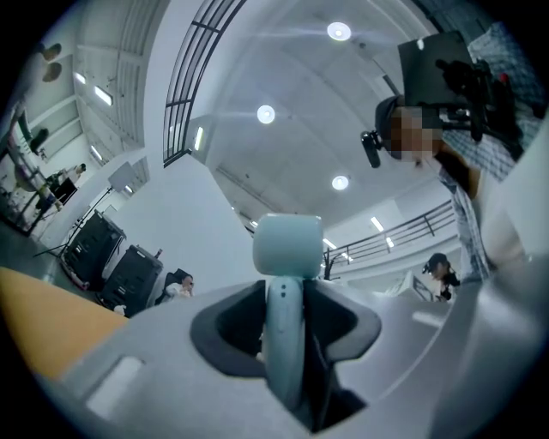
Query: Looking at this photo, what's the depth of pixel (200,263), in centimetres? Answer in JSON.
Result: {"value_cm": 202.3}
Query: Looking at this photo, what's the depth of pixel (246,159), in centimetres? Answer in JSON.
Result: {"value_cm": 459.2}
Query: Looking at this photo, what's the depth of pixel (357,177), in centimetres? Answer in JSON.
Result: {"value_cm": 379.2}
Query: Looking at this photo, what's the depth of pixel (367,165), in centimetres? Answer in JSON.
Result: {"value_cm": 339.6}
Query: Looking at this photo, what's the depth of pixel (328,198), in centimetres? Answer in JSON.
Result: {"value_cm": 469.1}
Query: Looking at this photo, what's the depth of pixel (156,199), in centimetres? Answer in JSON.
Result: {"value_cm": 188.0}
